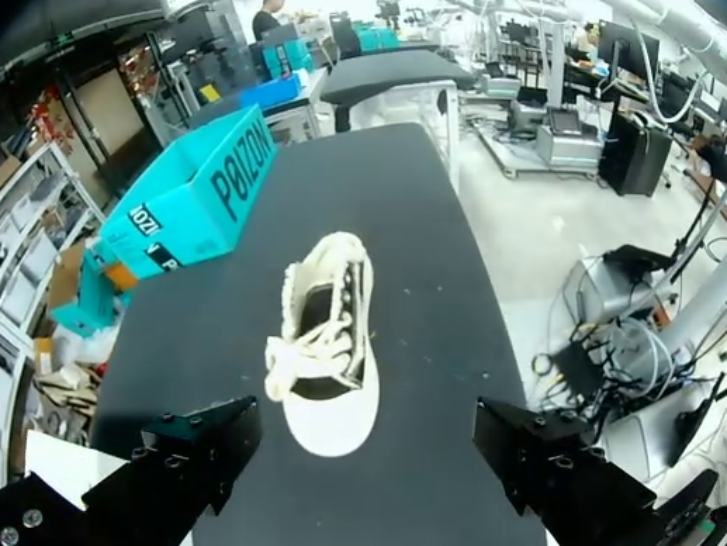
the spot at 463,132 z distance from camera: 214.3 cm
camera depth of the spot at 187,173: 72.7 cm
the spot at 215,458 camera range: 6.5 cm
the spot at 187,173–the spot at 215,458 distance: 88.4 cm
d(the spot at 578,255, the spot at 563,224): 23.2 cm
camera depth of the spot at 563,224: 134.4 cm
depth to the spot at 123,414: 32.0 cm
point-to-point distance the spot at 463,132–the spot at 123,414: 257.5 cm
